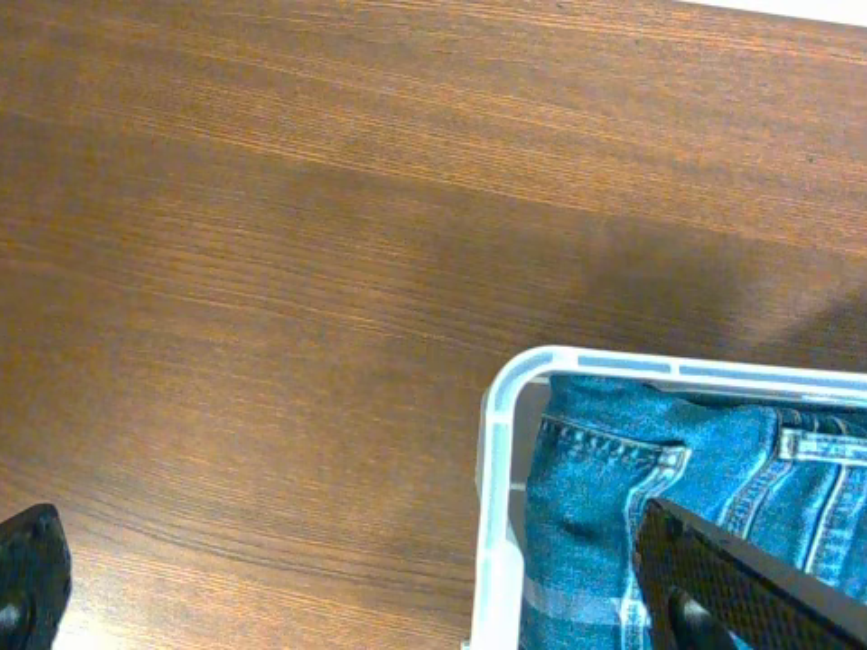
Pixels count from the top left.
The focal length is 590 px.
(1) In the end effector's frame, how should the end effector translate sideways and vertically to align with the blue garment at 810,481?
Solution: right by 0.206 meters and down by 0.106 meters
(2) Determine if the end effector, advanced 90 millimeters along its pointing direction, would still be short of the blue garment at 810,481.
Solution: yes
